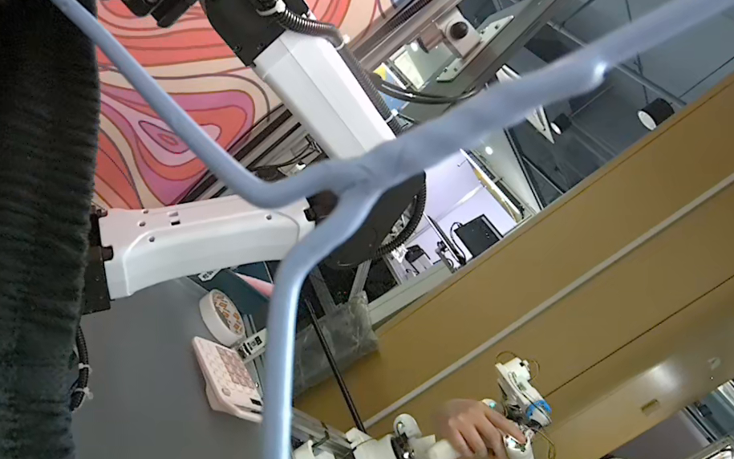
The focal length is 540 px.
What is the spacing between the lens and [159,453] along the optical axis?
22.78 inches

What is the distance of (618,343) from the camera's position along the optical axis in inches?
90.26

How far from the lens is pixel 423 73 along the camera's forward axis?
32.80 inches

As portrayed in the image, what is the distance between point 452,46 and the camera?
80.3 centimetres

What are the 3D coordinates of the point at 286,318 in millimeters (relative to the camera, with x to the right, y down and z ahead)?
(-11, 11, 74)

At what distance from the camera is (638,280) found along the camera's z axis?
2.35 metres

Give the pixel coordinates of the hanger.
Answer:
(384, 160)

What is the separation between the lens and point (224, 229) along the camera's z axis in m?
0.47

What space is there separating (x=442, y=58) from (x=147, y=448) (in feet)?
2.08

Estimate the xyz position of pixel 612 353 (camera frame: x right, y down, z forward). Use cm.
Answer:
(89.0, 43.1, 228.0)

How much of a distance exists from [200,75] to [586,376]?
2.03 meters

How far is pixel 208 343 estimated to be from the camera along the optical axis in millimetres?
797

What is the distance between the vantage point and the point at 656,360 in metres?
2.28

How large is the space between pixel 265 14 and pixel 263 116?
1.472 ft
